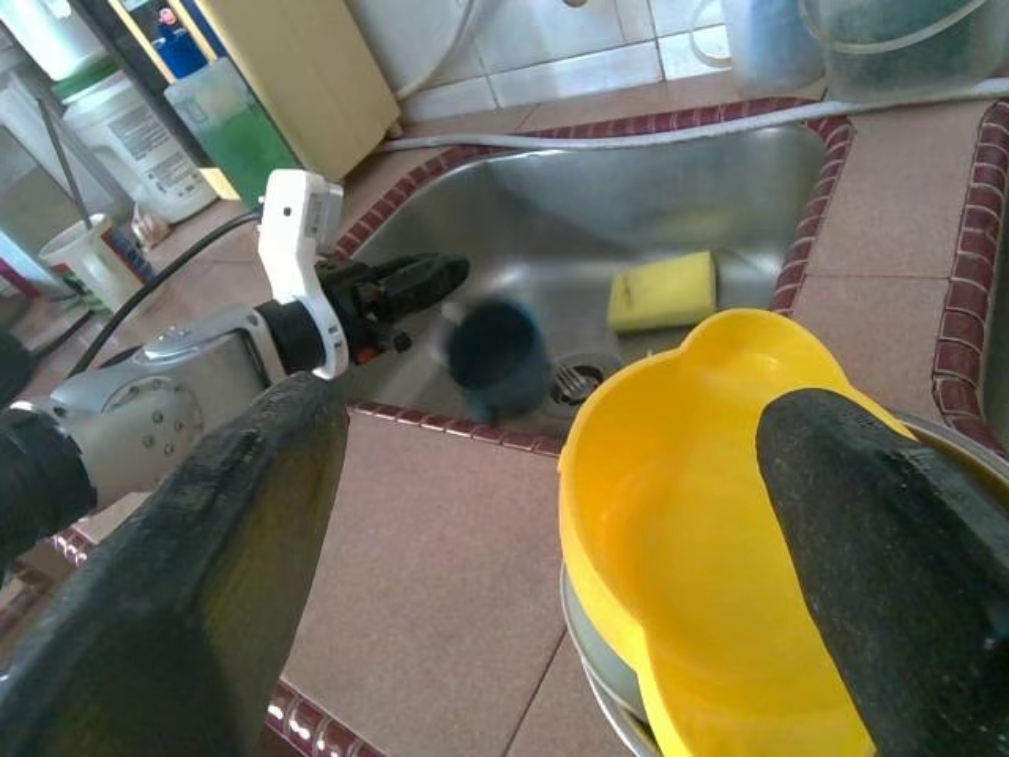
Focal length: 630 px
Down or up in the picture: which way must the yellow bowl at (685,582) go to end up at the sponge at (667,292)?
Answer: Up
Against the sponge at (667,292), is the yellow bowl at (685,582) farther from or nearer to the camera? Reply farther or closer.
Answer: Closer
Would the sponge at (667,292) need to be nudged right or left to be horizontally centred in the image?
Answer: Left
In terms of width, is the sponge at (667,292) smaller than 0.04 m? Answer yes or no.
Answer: No
